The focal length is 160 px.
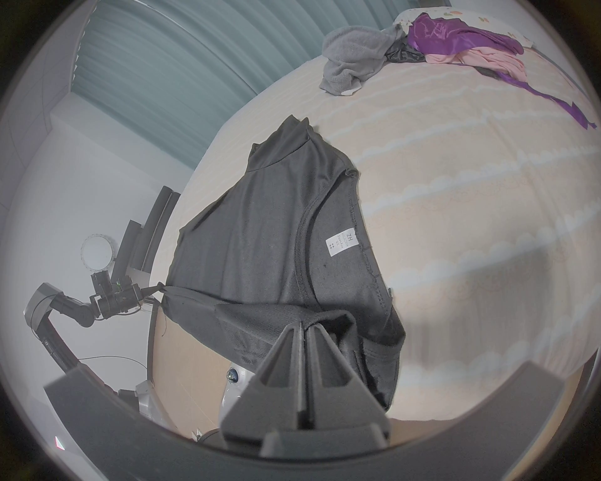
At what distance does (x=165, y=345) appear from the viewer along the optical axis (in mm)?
1258

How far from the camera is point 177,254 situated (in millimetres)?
451

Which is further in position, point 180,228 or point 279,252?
point 180,228

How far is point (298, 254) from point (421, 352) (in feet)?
0.47

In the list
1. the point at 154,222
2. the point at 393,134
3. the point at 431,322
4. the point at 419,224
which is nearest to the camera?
the point at 431,322

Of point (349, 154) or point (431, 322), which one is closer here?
point (431, 322)

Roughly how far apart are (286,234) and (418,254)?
0.14 m

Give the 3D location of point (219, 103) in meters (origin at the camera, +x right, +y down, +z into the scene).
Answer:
(-0.814, -1.385, 1.227)

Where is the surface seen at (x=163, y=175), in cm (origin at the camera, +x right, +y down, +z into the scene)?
(-195.5, -93.3, 179.7)

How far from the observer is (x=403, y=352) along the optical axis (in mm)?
93

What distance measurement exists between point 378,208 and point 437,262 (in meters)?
0.07

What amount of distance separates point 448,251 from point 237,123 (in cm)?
105.2

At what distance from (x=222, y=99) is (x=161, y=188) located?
149.4cm

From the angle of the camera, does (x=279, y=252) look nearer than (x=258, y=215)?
Yes

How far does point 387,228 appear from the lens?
13.9 centimetres

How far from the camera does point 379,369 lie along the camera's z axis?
0.09 metres

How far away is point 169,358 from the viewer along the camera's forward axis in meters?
1.14

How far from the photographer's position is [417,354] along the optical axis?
3.46 inches

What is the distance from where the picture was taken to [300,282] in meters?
0.16

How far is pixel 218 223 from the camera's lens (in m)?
0.33

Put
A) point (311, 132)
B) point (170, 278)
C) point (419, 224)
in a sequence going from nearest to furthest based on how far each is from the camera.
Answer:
1. point (419, 224)
2. point (311, 132)
3. point (170, 278)

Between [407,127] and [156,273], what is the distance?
988 millimetres

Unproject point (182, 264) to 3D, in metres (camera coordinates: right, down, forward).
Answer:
(-0.324, 0.067, 0.386)
